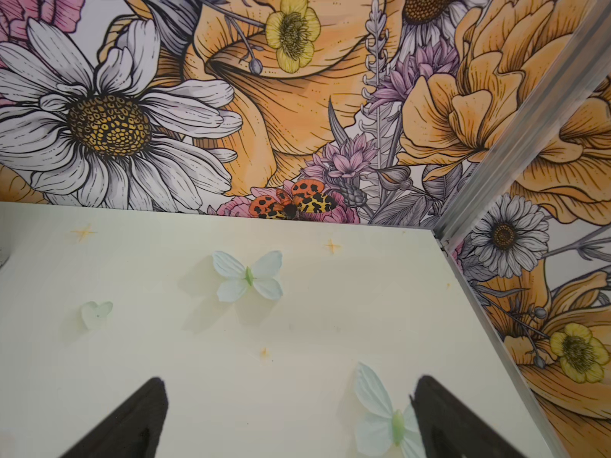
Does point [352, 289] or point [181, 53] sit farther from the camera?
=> point [352, 289]
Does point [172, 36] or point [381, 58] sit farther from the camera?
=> point [381, 58]
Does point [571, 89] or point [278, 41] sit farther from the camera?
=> point [571, 89]
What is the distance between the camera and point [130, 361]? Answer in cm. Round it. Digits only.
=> 26
